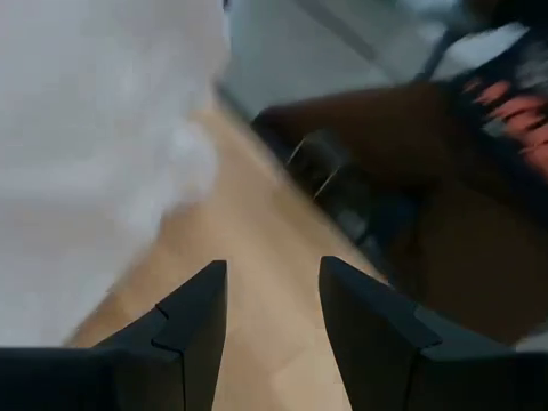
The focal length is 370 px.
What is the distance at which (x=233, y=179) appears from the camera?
344 millimetres

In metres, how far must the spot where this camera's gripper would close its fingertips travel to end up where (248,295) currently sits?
0.174

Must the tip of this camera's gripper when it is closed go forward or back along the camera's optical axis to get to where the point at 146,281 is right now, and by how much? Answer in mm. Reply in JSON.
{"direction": "forward", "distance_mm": 144}

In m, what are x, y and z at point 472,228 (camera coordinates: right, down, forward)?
(0.330, 0.039, 0.643)

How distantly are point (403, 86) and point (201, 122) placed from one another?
21.11 inches

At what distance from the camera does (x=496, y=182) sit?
64.7 centimetres

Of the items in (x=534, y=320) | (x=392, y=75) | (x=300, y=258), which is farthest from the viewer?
(x=392, y=75)

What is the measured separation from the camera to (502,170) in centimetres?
64.0

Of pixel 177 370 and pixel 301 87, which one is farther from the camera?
pixel 301 87

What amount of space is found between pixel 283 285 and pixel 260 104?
136.3 cm

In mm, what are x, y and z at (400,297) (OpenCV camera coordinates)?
(26, 19, 80)

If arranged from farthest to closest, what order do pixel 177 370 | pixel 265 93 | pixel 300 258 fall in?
pixel 265 93 → pixel 300 258 → pixel 177 370

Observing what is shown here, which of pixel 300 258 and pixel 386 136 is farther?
pixel 386 136

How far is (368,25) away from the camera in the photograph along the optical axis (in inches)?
98.80

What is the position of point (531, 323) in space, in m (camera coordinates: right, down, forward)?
(0.396, 0.183, 0.598)

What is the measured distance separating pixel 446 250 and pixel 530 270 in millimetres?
120

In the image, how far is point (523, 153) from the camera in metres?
0.629

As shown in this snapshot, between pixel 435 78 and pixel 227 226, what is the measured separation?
25.52 inches

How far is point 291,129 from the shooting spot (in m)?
0.740

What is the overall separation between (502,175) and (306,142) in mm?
466

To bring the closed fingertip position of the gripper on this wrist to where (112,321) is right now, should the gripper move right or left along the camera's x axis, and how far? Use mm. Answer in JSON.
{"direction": "left", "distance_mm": 106}

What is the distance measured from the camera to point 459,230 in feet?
2.131

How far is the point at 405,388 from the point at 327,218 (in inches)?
11.48

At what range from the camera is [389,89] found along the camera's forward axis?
2.487 feet

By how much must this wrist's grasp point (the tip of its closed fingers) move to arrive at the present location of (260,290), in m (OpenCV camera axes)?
(-0.012, 0.045, 0.172)

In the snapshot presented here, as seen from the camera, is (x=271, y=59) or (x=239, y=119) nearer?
(x=239, y=119)

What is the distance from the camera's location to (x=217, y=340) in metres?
0.081
